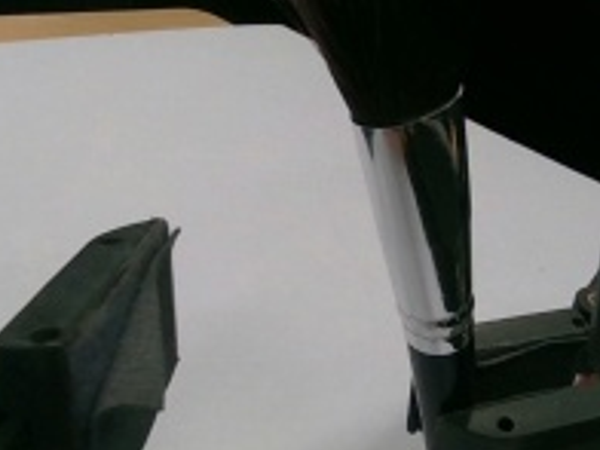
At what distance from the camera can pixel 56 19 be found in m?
0.537

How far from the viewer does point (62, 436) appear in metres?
0.066

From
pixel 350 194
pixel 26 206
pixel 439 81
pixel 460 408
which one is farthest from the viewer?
pixel 350 194

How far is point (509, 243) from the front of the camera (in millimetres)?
373

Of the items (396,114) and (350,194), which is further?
(350,194)

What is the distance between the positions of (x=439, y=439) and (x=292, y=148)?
0.964 feet

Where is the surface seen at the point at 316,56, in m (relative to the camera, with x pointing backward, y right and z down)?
(-0.573, 0.015, -0.144)

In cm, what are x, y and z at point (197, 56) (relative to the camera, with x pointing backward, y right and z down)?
(-49.5, -7.5, -12.4)

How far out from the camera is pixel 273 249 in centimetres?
30.7

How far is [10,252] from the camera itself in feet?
0.850

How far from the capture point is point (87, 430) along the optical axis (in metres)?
0.069

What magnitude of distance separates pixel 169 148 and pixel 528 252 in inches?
8.14

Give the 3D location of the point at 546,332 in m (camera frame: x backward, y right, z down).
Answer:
(-0.139, 0.052, 0.023)

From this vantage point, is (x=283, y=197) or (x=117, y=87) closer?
(x=283, y=197)

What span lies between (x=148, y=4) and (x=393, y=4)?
1500 millimetres

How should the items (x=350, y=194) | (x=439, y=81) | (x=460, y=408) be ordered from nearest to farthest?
(x=439, y=81)
(x=460, y=408)
(x=350, y=194)

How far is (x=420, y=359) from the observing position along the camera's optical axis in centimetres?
11.4

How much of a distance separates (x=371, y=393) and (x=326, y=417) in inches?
0.93

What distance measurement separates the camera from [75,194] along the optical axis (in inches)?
11.96

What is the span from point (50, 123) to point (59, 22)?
0.718 ft

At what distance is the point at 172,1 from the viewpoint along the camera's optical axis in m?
1.481

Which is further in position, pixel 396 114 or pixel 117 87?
pixel 117 87

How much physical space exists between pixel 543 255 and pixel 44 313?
1.120ft
